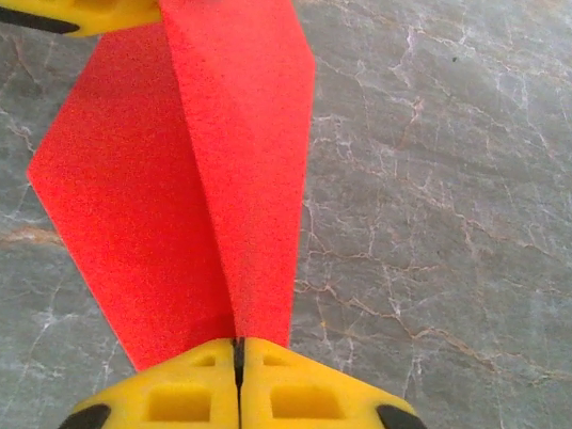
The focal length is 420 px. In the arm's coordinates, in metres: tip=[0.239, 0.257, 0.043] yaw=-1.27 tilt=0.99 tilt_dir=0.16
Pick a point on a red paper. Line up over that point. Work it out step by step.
Red paper: pixel (168, 164)
Going straight down, the gripper lands at: (220, 379)
Gap right in the picture ≈ -0.021 m
Gap up in the picture ≈ 0.065 m
Picture right, in the arm's axes = (cos(yaw), sin(yaw)) = (cos(-1.27), sin(-1.27)) = (0.296, -0.955)
Picture up, in the arm's axes = (-sin(yaw), cos(yaw)) = (0.955, 0.296)
Move = gap right × picture right + gap up × picture up = -0.021 × (0.296, -0.955) + 0.065 × (0.955, 0.296) = (0.056, 0.039) m
New position = tip + move = (0.239, 0.257) + (0.056, 0.039) = (0.295, 0.296) m
Length of the move = √(0.056² + 0.039²) = 0.068 m
Lined up already (within 0.02 m)? 0.068 ≥ 0.02, so no
